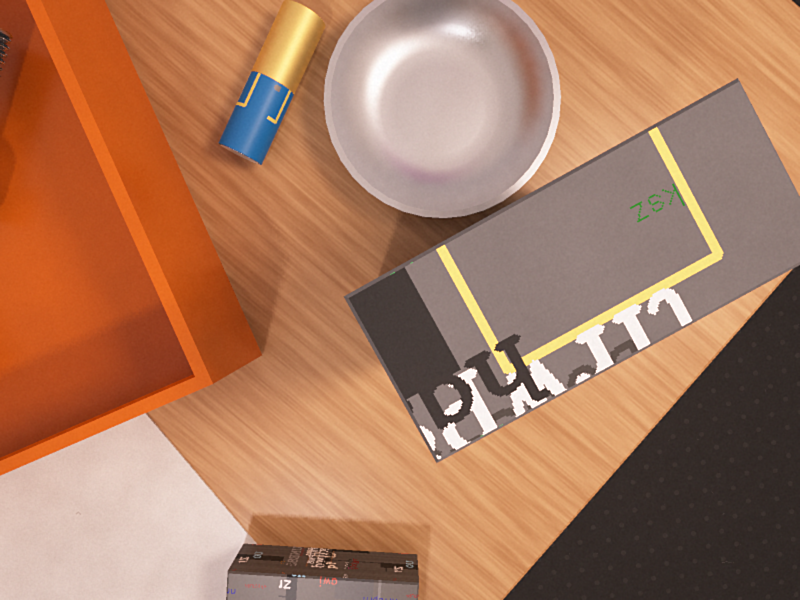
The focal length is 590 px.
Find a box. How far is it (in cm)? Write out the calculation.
Location: (584, 271)
Edges: (390, 380), (782, 163)
Apparent size = sqrt((782 - 390)^2 + (380 - 163)^2) = 448 px
True size: about 9.1 cm
Depth = focal length * true size / apparent size = 590 * 9.1 / 448 = 12.0 cm
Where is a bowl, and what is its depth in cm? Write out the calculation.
Location: (442, 103)
Edges: (325, 109), (559, 109)
Apparent size = 559 - 325 = 234 px
True size: about 10.3 cm
Depth = focal length * true size / apparent size = 590 * 10.3 / 234 = 26.0 cm
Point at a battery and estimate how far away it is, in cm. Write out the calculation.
Location: (272, 82)
Edges: (239, 155), (306, 8)
Apparent size = sqrt((306 - 239)^2 + (155 - 8)^2) = 162 px
True size: about 7.0 cm
Depth = focal length * true size / apparent size = 590 * 7.0 / 162 = 25.5 cm
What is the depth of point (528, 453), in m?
0.287
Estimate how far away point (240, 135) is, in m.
0.259
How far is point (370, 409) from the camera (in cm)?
28.6
